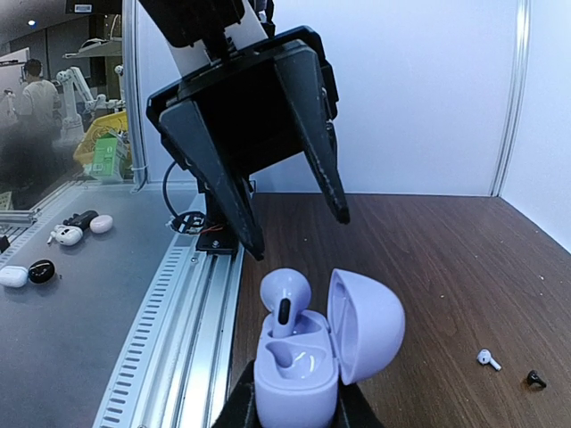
camera range to the white earbud at (x=487, y=359): 27.2 centimeters.
the metal rail at (x=192, y=312) rearward offset from the case at (x=299, y=370): 28.4 centimeters.
the spot at (x=518, y=309) depth from viewpoint: 34.8 centimeters.
the spot at (x=266, y=177) farther than the spot at (x=231, y=209) by: 60.6 centimeters.
closer: the spot at (x=216, y=319) or the spot at (x=401, y=118): The spot at (x=216, y=319).
